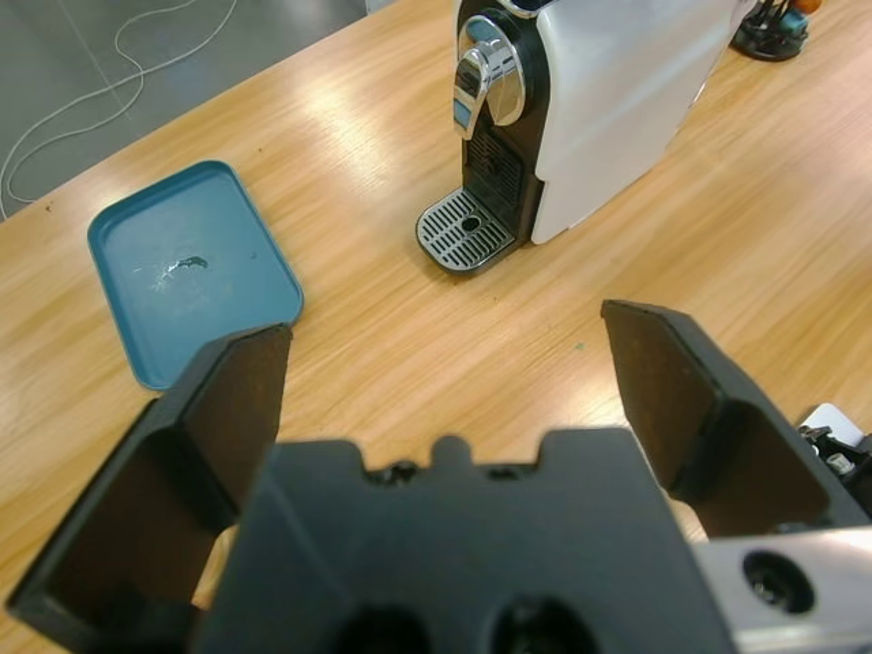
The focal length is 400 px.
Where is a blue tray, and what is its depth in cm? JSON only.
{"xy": [192, 269], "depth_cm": 42.1}
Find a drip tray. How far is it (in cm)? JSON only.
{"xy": [465, 239], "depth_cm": 39.4}
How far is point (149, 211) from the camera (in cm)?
44.8
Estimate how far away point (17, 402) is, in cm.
38.2
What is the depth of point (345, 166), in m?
0.461
